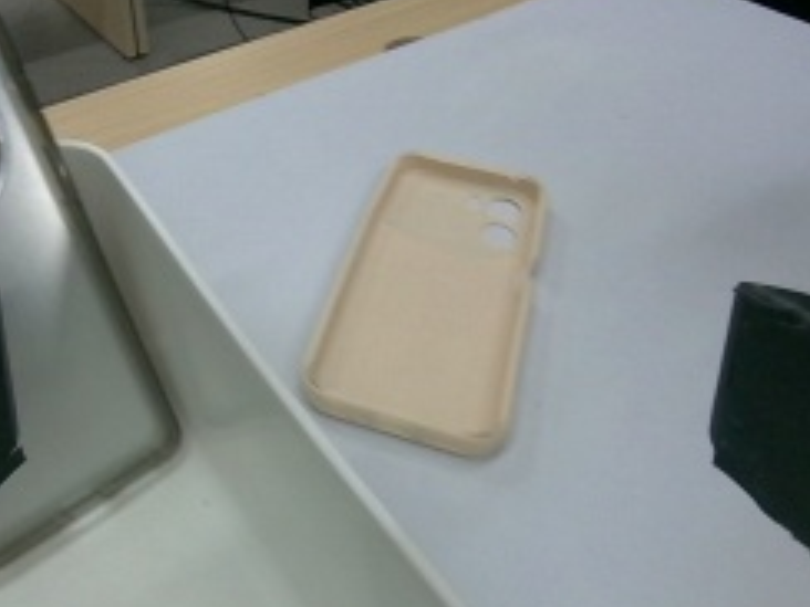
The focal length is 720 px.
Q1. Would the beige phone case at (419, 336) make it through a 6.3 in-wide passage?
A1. Yes.

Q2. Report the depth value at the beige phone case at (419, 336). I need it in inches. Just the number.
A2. 12.2

